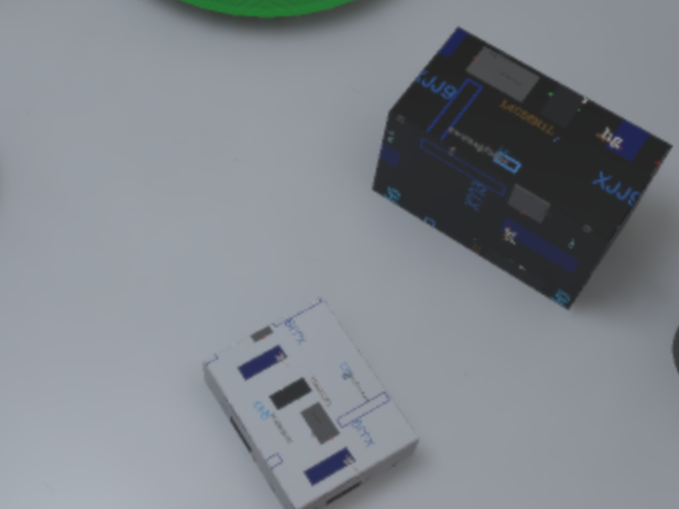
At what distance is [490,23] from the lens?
0.75 meters

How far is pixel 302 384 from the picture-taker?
601 mm

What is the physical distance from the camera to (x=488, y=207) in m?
0.63

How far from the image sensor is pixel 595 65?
29.13 inches

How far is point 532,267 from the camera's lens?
65.0 centimetres

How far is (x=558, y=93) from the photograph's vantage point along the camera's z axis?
2.067 feet

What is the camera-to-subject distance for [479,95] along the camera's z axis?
626 mm
